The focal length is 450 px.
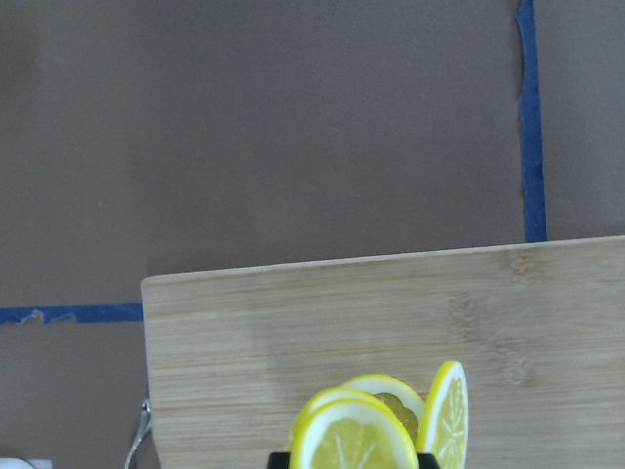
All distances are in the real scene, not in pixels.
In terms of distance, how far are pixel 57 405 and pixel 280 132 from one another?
197 mm

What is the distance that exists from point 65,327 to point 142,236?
6.7 cm

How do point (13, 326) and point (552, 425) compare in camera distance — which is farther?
point (13, 326)

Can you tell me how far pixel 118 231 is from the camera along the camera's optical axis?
25.0 centimetres

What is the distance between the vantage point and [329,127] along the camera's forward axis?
9.37 inches

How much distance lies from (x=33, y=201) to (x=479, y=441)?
267 millimetres

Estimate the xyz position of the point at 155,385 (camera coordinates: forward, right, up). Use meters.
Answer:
(0.229, -0.080, -0.077)

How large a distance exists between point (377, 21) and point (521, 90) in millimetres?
82

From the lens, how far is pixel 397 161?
23.4 cm

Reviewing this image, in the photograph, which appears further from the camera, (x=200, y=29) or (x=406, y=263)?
(x=200, y=29)

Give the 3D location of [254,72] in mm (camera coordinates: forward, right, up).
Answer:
(243, -32, 86)

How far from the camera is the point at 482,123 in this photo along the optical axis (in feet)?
0.753

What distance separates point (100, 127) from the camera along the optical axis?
0.825 ft

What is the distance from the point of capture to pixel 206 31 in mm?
246

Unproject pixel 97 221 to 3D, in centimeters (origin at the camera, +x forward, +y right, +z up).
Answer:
(25.1, -12.0, 0.7)

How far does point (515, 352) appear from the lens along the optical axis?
0.212 meters

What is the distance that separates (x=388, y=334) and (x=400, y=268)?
0.107 feet

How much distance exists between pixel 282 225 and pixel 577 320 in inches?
5.88

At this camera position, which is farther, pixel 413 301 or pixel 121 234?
pixel 121 234

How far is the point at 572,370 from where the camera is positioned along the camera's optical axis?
21.0cm

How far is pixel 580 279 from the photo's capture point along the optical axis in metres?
0.209
